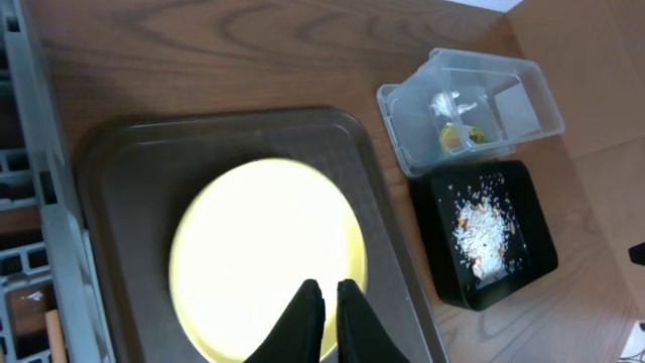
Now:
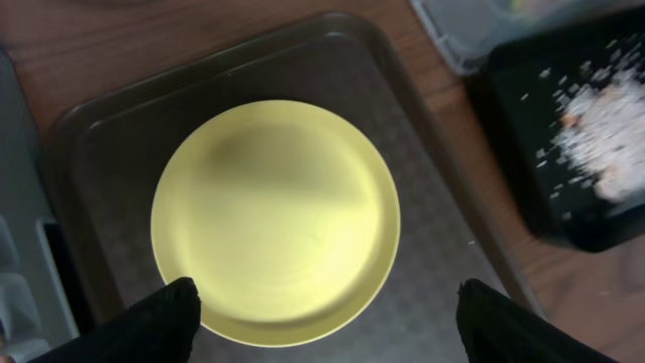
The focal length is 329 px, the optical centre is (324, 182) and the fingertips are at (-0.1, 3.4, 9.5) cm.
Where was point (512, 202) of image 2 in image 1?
[431, 271]
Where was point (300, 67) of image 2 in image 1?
[310, 142]
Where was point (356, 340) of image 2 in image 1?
out of view
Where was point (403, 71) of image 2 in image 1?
[379, 164]
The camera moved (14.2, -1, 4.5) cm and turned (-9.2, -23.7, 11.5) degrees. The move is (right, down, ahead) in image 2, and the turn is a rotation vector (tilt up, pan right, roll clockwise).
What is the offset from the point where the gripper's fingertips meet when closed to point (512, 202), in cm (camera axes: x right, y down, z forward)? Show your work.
Same point in image 1: (431, 271)
Lens distortion: small
Corrected for the turn = (431, 271) rotated by (9.2, 23.7, -11.5) degrees = (626, 188)
Shift in x = 626 - 512 = 114 px
Pixels from centre = 626 - 324 = 302 px
Depth = (focal length * move right - pixels from centre * move ahead) / shift = (329 * 14.2 - 302 * 4.5) / 114 = (4671.8 - 1359) / 114 = 3312.8 / 114 = 29.1 cm
Right of the camera = (x - centre x) * depth / focal length = (512 - 324) * 29.1 / 329 = 16.6 cm
Down from the camera = (y - centre y) * depth / focal length = (202 - 182) * 29.1 / 329 = 1.8 cm
From the fingertips = (right, down, depth) - fingertips = (16.6, 1.8, 29.1) - (-0.1, 3.4, 9.5) = (16.7, -1.6, 19.6) cm
Between the fingers? no
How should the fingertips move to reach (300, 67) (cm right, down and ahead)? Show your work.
Same point in image 1: (310, 142)
Lens distortion: small
Corrected for the turn = (310, 142) rotated by (9.2, 23.7, -11.5) degrees = (439, 71)
Shift in x = 439 - 300 = 139 px
Pixels from centre = 439 - 324 = 115 px
Depth = (focal length * move right - pixels from centre * move ahead) / shift = (329 * 14.2 - 115 * 4.5) / 139 = (4671.8 - 517.5) / 139 = 4154.3 / 139 = 29.9 cm
Right of the camera = (x - centre x) * depth / focal length = (300 - 324) * 29.9 / 329 = -2.2 cm
Down from the camera = (y - centre y) * depth / focal length = (67 - 182) * 29.9 / 329 = -10.5 cm
From the fingertips = (right, down, depth) - fingertips = (-2.2, -10.5, 29.9) - (-0.1, 3.4, 9.5) = (-2.1, -13.9, 20.4) cm
Between the fingers? no
